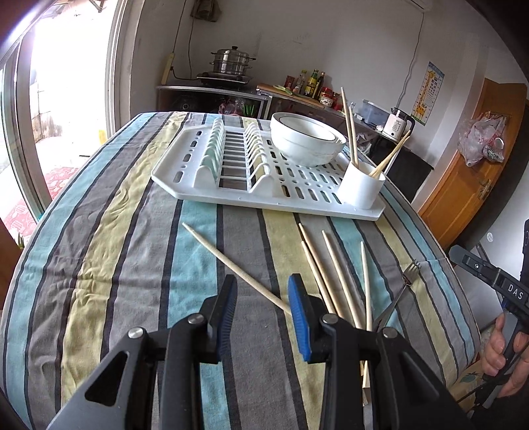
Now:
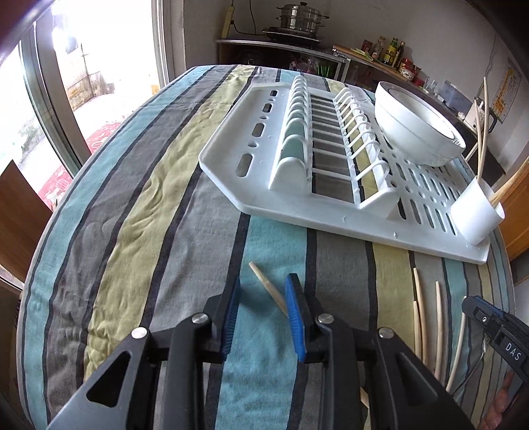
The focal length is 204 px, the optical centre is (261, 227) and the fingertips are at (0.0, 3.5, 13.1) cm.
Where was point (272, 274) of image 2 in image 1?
[196, 228]
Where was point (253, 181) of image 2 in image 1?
[183, 184]
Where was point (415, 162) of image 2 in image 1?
[306, 165]
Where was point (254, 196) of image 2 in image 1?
[184, 191]
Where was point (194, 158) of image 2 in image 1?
[147, 176]
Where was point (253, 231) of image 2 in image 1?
[184, 210]
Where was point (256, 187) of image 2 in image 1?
[185, 187]
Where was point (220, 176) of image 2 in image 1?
[164, 181]
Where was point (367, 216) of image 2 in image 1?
[256, 196]
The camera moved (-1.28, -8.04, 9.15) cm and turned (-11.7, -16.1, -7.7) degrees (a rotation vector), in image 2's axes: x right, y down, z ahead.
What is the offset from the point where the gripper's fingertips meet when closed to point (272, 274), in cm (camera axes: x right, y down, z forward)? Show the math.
Same point in image 1: (196, 228)
Lens distortion: small
Without the rotation = (196, 228) rotated by (11.7, 16.1, 7.7) degrees = (258, 182)
Disparity in y = 182 − 274 = -92 px
Pixels from centre = 182 − 227 = -45 px
Depth = (focal length × move down − pixels from centre × move ahead) / disparity = (204 × (-8.04) − (-45) × 9.15) / (-92) = (-1640.16 − (-411.75)) / (-92) = -1228.41 / (-92) = 13.4 cm
Right of the camera = (x − centre x) × depth / focal length = (272 − 261) × 13.4 / 204 = 0.7 cm
Down from the camera = (y − centre y) × depth / focal length = (274 − 227) × 13.4 / 204 = 3.1 cm
Offset = (right, down, depth) − fingertips = (0.7, 3.1, 13.4) − (0.0, 3.5, 13.1) = (0.7, -0.4, 0.3) cm
Between the fingers? yes
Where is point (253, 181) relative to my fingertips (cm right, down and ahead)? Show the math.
Same point in image 1: (183, 184)
Lens distortion: too large to triangulate
Depth ≈ 15.8 cm
Right of the camera = (x − centre x) × depth / focal length = (253 − 261) × 15.8 / 204 = -0.6 cm
Down from the camera = (y − centre y) × depth / focal length = (181 − 227) × 15.8 / 204 = -3.6 cm
Offset = (right, down, depth) − fingertips = (-0.6, -3.6, 15.8) − (0.0, 3.5, 13.1) = (-0.6, -7.1, 2.7) cm
Between the fingers? no
